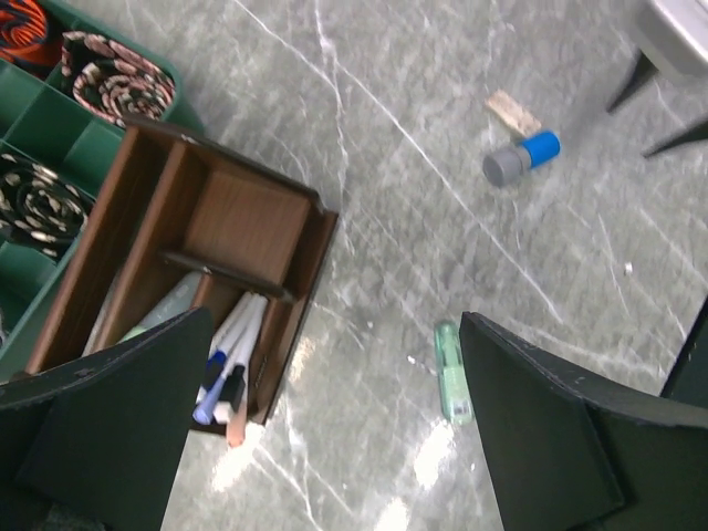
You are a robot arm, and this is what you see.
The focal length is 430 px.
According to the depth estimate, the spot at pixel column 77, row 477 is 7.8 centimeters from the camera.
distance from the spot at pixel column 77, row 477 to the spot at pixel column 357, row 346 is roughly 32.2 centimeters
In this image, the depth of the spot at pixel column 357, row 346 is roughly 39.4 centimeters.
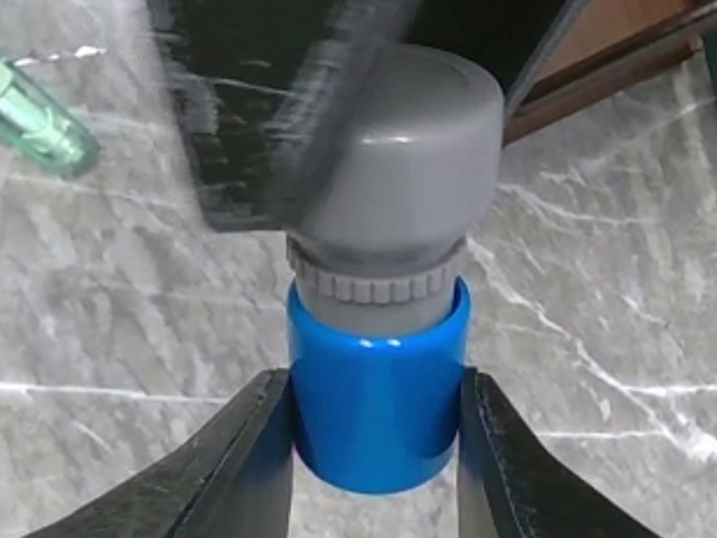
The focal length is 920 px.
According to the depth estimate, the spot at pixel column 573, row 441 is 40.3 centimeters from the camera.
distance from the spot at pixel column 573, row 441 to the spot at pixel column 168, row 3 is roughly 34.3 centimeters
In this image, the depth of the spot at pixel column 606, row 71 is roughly 30.5 centimeters.
